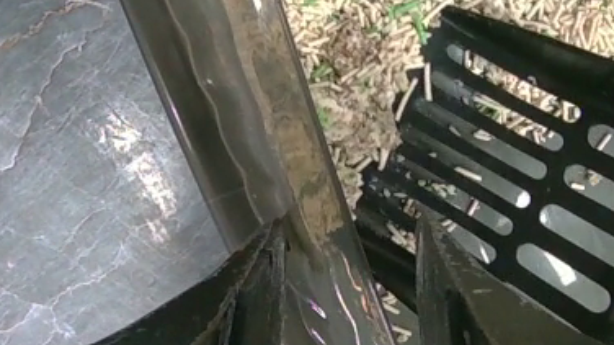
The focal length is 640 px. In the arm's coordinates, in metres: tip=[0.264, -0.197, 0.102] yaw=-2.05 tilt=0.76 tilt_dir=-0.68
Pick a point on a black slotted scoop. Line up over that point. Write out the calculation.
Black slotted scoop: pixel (595, 215)
Where the gripper would land: (342, 228)
Error right in the picture ≈ 0.081 m
Error up in the picture ≈ -0.005 m (measured parallel to the ground, though from here the point appears above the landing spot)
Picture right, in the arm's axes = (cos(yaw), sin(yaw)) = (cos(-2.05), sin(-2.05)) = (-0.461, -0.887)
Picture up, in the arm's axes = (-sin(yaw), cos(yaw)) = (0.887, -0.461)
Move = error right · picture right + error up · picture up = 0.081 · (-0.461, -0.887) + (-0.005) · (0.887, -0.461) = (-0.042, -0.070) m
New position = tip + move = (0.264, -0.197) + (-0.042, -0.070) = (0.222, -0.267) m
Length of the move = √((-0.042)² + (-0.070)²) = 0.082 m
Lined up to begin with (within 0.02 m)? 0.082 ≥ 0.02, so no
